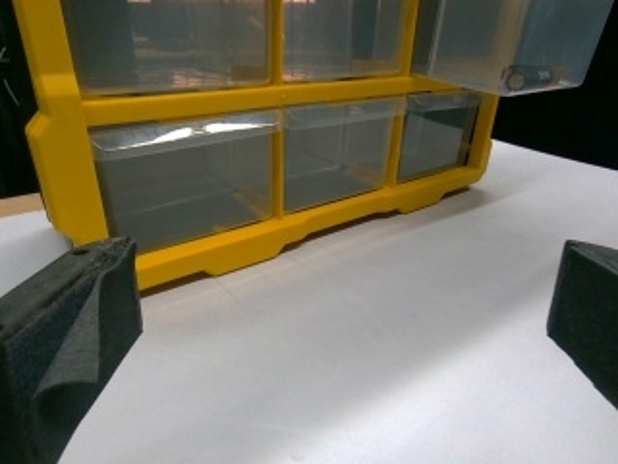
What's the distance to the spot at (x=114, y=265) from the camera position? Round it. Tell me briefly.
The depth is 8cm.
Is the spot at (x=49, y=310) nearer than 4.3cm to the camera or not? Answer yes or no.
No
The spot at (x=168, y=53) — depth? Round it. Tell me briefly.
The depth is 22cm.
At what distance from the camera does the spot at (x=615, y=261) appear? Round it. Tell me briefly.
8cm from the camera.
